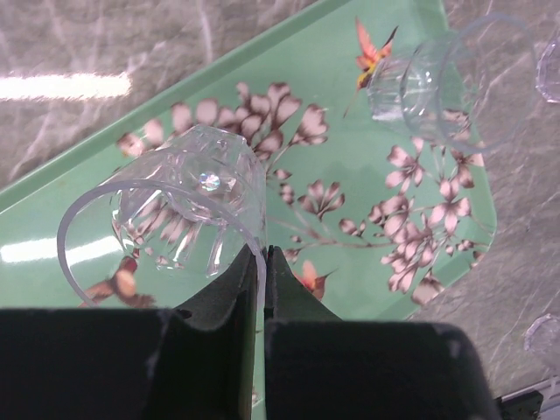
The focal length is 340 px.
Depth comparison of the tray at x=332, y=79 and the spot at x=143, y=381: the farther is the tray at x=332, y=79.
